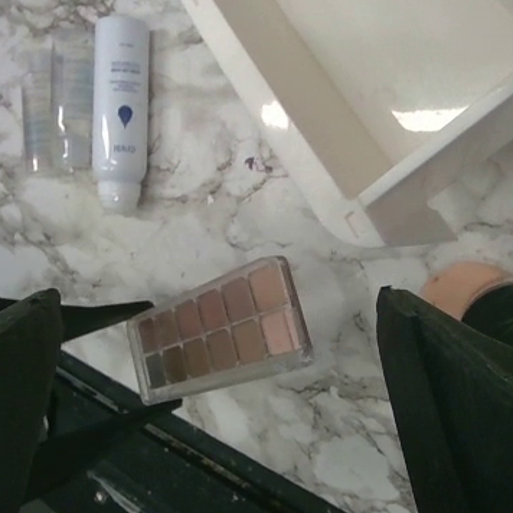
Q: Looking from the camera, should the label 'the palette is on the right of the bottle seen at column 121, row 36' be rejected?
A: No.
Q: If the two objects switched spots, which would shift left in the camera's view, the bottle seen at column 121, row 36 or the palette?
A: The palette.
Q: If pixel rows were numbered from the bottom of the photo upward, which of the bottle seen at column 121, row 36 or the palette would sit on a higher-numbered row?
A: The bottle.
Q: Were both items moved onto the same ray from the camera without changing their distances, which would be the occluded one, the bottle seen at column 121, row 36 or the palette?
A: The bottle.
Q: Suppose someone stood far beyond both objects, looking straight back toward the camera. Which would be farther from them, the palette or the bottle seen at column 121, row 36?
A: The palette.
Q: Calling sorted(objects, key=lambda o: o.y) on pixel coordinates with y pointing down, which is first, the bottle seen at column 121, row 36 or the palette?
A: The bottle.
